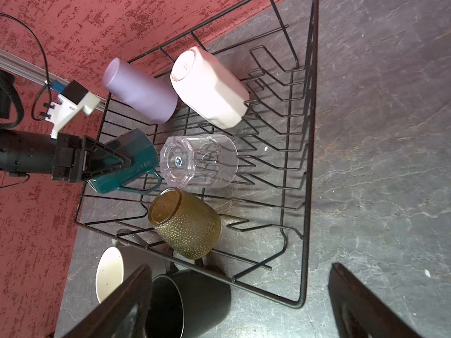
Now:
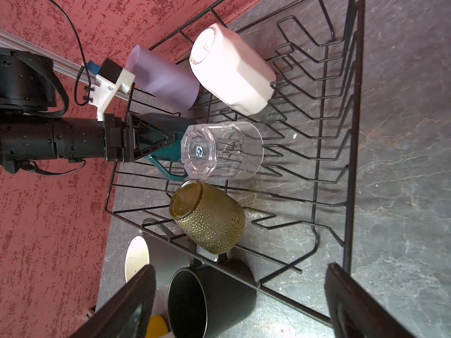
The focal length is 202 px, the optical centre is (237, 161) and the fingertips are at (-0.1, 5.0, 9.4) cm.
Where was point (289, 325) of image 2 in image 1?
[261, 323]
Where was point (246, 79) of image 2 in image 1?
[223, 97]
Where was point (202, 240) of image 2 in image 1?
[180, 245]
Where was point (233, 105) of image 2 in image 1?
[211, 119]
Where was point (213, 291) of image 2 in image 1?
[190, 296]
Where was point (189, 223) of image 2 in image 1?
[168, 229]
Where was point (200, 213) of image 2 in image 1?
[179, 218]
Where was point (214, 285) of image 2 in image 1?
[190, 289]
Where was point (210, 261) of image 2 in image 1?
[189, 264]
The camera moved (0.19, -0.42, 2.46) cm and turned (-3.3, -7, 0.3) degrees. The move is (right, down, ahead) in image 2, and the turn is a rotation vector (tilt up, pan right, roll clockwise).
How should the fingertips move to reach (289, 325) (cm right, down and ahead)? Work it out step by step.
In image 1: (261, 323)
Lens distortion: small, but non-square pixels can throw off triangulation
Depth by eye: about 25.9 cm
Right of the camera: about 6.7 cm
Down from the camera: about 19.7 cm
Offset = (right, down, depth) - fingertips = (6.7, 19.7, 25.9) - (-0.1, 5.0, 9.4) = (6.8, 14.7, 16.5) cm
Would closing now pinch that exact spot? no
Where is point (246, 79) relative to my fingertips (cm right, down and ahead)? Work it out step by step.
In image 1: (223, 97)
Lens distortion: small
Corrected for the turn = (223, 97) rotated by (3.3, 7, -0.3) degrees = (247, 84)
Parallax in y = 84 - 79 = 5 px, too small to triangulate
Depth by eye: about 26.8 cm
Right of the camera: about 1.3 cm
Down from the camera: about -10.2 cm
Offset = (right, down, depth) - fingertips = (1.3, -10.2, 26.8) - (-0.1, 5.0, 9.4) = (1.4, -15.2, 17.4) cm
Would closing now pinch that exact spot? no
